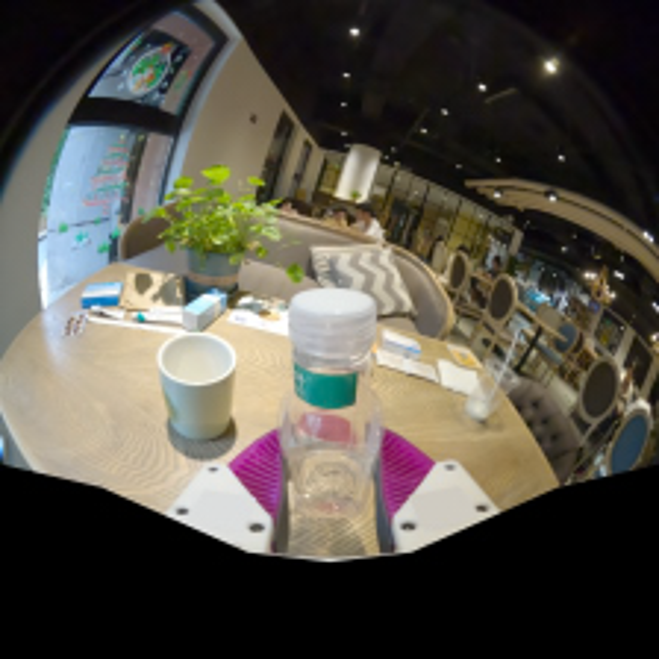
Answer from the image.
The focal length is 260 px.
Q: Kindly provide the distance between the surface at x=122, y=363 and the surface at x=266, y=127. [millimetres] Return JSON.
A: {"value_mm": 3384}
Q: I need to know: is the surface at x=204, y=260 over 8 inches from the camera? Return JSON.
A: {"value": true}
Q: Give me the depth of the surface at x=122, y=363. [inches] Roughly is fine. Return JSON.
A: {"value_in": 11}
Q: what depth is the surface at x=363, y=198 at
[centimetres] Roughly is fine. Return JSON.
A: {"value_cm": 474}
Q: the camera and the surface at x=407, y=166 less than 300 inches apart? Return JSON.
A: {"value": true}
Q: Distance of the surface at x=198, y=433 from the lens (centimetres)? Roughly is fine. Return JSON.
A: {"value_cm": 24}
